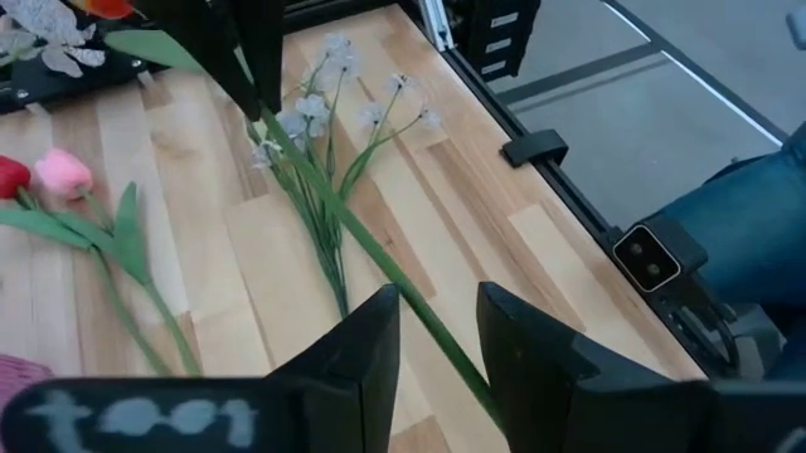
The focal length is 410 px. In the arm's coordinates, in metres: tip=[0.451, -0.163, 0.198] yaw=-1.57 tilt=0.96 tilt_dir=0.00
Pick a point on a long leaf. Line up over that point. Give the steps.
Long leaf: pixel (32, 220)
Spot straight below the gripper: (423, 429)
Gap right in the image ≈ -0.317 m
Gap up in the image ≈ 0.150 m
Image right, in the arm's axes = (cos(yaw), sin(yaw)) = (cos(-1.57), sin(-1.57)) = (0.001, -1.000)
Image up, in the arm's axes = (-sin(yaw), cos(yaw)) = (1.000, 0.001)
Move = gap right × image right + gap up × image up = -0.317 × (0.001, -1.000) + 0.150 × (1.000, 0.001) = (0.150, 0.317) m
New position = tip + move = (0.451, -0.163) + (0.150, 0.317) = (0.601, 0.154) m
Distance to move = √(0.150² + 0.317²) = 0.351 m
Lined up before the move (within 0.02 m)? 0.351 ≥ 0.02, so no
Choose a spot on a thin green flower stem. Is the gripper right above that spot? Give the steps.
Thin green flower stem: pixel (158, 364)
Spot straight below the gripper: (423, 429)
Gap right in the image ≈ -0.189 m
Gap up in the image ≈ 0.042 m
Image right, in the arm's axes = (cos(yaw), sin(yaw)) = (cos(-1.57), sin(-1.57)) = (0.001, -1.000)
Image up, in the arm's axes = (-sin(yaw), cos(yaw)) = (1.000, 0.001)
Move = gap right × image right + gap up × image up = -0.189 × (0.001, -1.000) + 0.042 × (1.000, 0.001) = (0.042, 0.189) m
New position = tip + move = (0.451, -0.163) + (0.042, 0.189) = (0.493, 0.026) m
Distance to move = √(0.042² + 0.189²) = 0.194 m
Lined up (within 0.02 m)? 0.194 ≥ 0.02, so no
